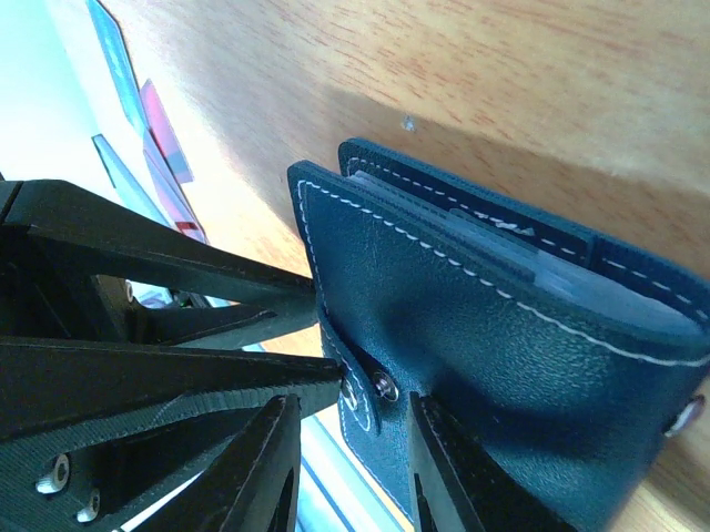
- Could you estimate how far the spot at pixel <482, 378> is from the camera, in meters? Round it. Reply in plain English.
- The distance between the lens and the spot at pixel <482, 378> is 0.07 m.
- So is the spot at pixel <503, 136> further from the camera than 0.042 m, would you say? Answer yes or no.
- yes
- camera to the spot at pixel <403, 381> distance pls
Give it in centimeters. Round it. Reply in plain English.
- The spot at pixel <403, 381> sits 9 cm from the camera.
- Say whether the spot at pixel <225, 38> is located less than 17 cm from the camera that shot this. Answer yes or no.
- yes
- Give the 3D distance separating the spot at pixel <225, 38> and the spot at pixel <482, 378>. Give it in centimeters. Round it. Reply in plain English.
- A straight line from the spot at pixel <225, 38> to the spot at pixel <482, 378> would be 12 cm long.
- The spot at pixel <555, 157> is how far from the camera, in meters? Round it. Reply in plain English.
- Along the camera's viewing axis, the spot at pixel <555, 157> is 0.06 m out.
